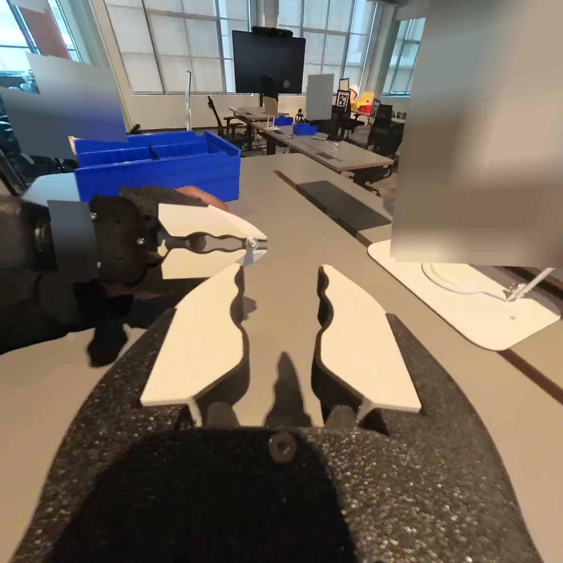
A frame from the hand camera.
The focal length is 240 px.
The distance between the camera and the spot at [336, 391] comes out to 2.7 inches.
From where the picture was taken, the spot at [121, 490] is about 1.7 inches away.
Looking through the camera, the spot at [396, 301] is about 12.7 inches away.
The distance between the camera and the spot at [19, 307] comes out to 9.0 inches.
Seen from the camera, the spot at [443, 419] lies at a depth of 2.3 inches.
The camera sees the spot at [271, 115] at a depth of 133.6 inches.
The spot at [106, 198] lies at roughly 7.4 inches from the camera.
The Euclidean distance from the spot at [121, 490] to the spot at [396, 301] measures 13.2 inches.
